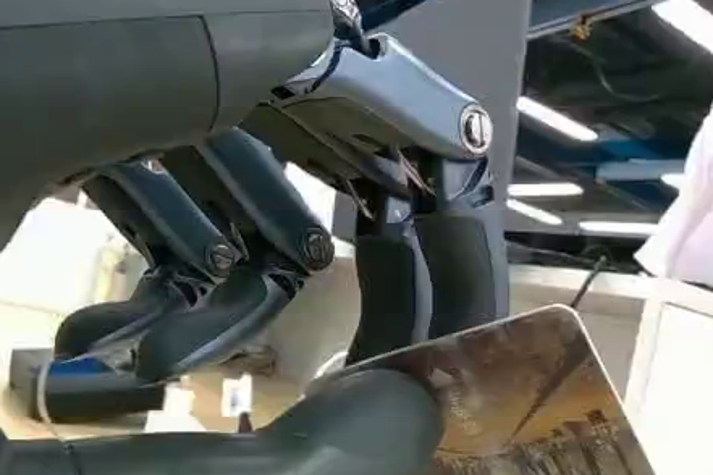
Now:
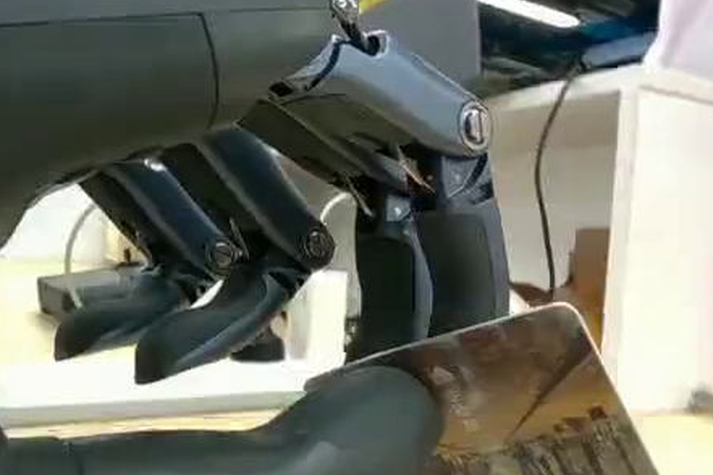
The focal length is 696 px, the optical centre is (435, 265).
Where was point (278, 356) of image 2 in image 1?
out of view
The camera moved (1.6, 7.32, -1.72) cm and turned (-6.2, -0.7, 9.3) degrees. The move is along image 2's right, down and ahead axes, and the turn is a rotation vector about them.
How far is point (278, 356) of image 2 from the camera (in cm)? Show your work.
Match in image 1: out of view, so can't triangulate
Estimated depth ≈ 46.5 cm
